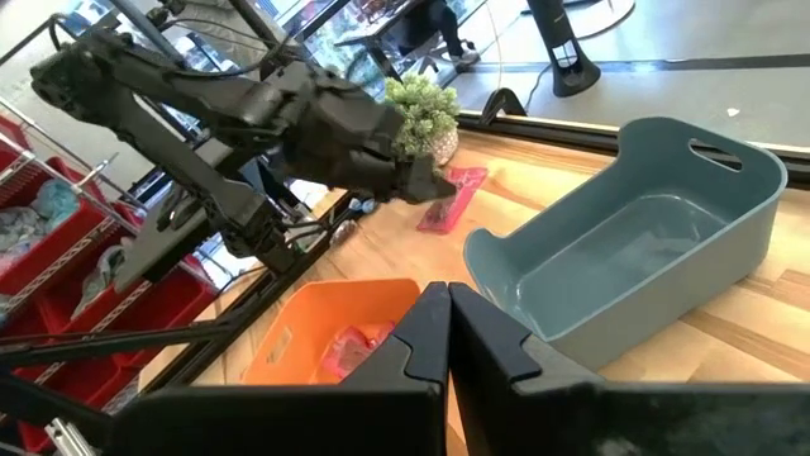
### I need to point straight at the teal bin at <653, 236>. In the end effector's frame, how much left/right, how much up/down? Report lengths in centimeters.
In gripper coordinates, pointing the fingers straight at the teal bin at <653, 236> calls for a shift of 19.5 centimeters to the right and 7.4 centimeters down.

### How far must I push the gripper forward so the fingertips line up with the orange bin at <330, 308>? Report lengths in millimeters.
About 322 millimeters.

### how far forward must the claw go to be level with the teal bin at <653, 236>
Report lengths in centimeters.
Roughly 23.1 centimeters.

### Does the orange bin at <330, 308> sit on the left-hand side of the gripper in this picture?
yep

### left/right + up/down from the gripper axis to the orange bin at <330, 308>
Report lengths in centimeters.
The gripper should go 10.8 centimeters to the left and 20.1 centimeters down.

